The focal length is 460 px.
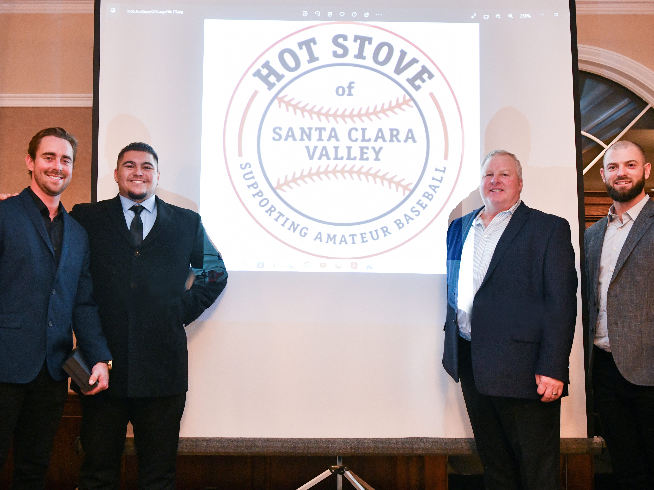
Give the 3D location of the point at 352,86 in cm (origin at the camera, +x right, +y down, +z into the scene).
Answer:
(13, -79, 228)

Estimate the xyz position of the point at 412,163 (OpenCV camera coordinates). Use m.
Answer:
(0.42, -0.40, 2.26)

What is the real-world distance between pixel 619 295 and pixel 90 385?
218cm

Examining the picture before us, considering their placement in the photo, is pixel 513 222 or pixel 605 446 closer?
pixel 513 222

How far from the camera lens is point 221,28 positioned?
2286mm

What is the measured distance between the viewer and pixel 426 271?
2.22 meters

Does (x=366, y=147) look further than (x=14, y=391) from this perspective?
Yes

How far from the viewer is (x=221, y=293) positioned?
2225 mm

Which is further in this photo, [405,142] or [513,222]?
[405,142]

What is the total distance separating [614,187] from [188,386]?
6.99 feet

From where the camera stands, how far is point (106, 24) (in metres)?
2.30

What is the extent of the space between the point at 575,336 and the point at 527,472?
723mm

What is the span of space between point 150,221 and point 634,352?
212 centimetres

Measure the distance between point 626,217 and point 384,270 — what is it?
1096mm

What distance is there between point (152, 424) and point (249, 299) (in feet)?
2.20

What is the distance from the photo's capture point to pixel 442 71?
2.29 meters

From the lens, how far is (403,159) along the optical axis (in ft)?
7.42

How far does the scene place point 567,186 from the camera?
2245 millimetres

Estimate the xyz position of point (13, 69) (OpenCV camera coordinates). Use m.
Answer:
(-2.06, -1.16, 3.05)

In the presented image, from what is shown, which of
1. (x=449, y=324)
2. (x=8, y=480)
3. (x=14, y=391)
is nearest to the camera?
(x=14, y=391)

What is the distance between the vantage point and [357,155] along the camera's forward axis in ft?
7.41

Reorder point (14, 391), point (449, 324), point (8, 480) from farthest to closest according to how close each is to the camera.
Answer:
point (8, 480)
point (449, 324)
point (14, 391)

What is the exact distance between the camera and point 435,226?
2243 mm
